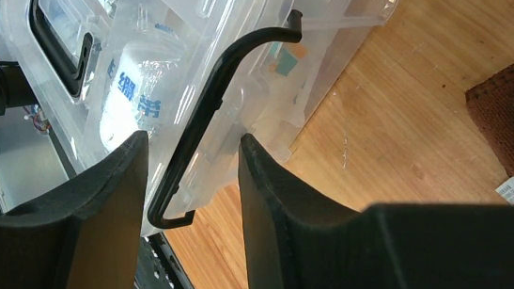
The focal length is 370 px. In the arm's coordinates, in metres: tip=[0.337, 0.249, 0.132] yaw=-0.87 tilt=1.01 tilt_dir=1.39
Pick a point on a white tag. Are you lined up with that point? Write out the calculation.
White tag: pixel (506, 189)
Where the gripper would land if lowered straight down: (194, 140)
Gap right in the image ≈ 0.092 m
Gap up in the image ≈ -0.028 m
Image right, in the arm's axes = (cos(yaw), sin(yaw)) = (cos(-0.87), sin(-0.87)) = (0.645, -0.764)
Image up, in the arm's axes = (-sin(yaw), cos(yaw)) = (0.764, 0.645)
Move = gap right × image right + gap up × image up = 0.092 × (0.645, -0.764) + (-0.028) × (0.764, 0.645) = (0.038, -0.088) m
Goal = tip + move = (0.337, 0.249) + (0.038, -0.088) = (0.375, 0.161) m
Length of the move = √(0.038² + (-0.088)²) = 0.096 m
Lined up (within 0.02 m)? 0.096 ≥ 0.02, so no
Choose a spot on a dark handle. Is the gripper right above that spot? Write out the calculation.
Dark handle: pixel (226, 66)
Where the gripper would land if lowered straight down: (194, 140)
Gap right in the image ≈ 0.029 m
Gap up in the image ≈ 0.033 m
Image right, in the arm's axes = (cos(yaw), sin(yaw)) = (cos(-0.87), sin(-0.87)) = (0.645, -0.764)
Image up, in the arm's axes = (-sin(yaw), cos(yaw)) = (0.764, 0.645)
Move = gap right × image right + gap up × image up = 0.029 × (0.645, -0.764) + 0.033 × (0.764, 0.645) = (0.044, -0.001) m
Goal = tip + move = (0.337, 0.249) + (0.044, -0.001) = (0.381, 0.248) m
Length of the move = √(0.044² + (-0.001)²) = 0.044 m
Lined up (within 0.02 m)? 0.044 ≥ 0.02, so no
